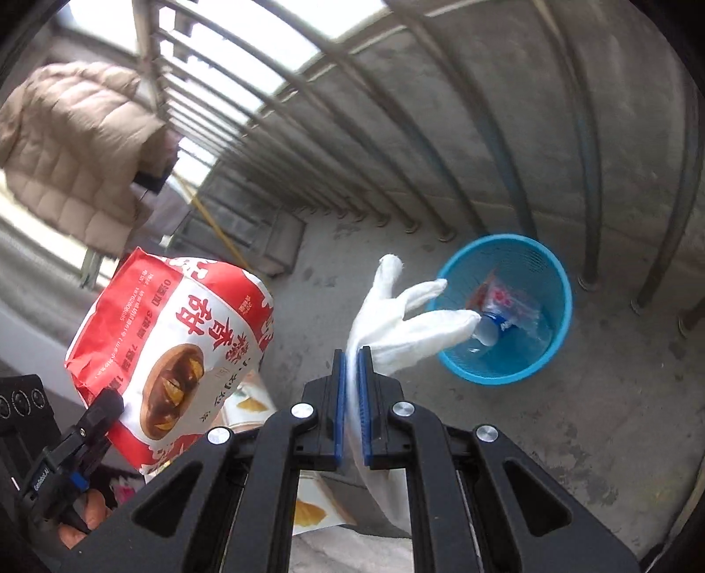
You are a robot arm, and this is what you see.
The range from the camera to the wrapper at (506, 302) is 457 mm.
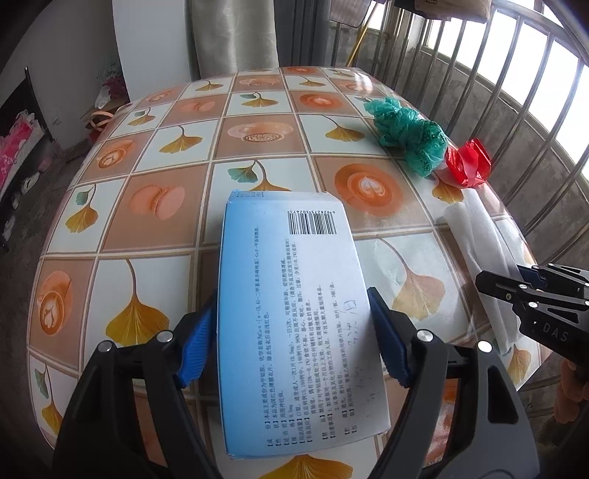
The range from the camera to the surface at (277, 307) is 97 mm.
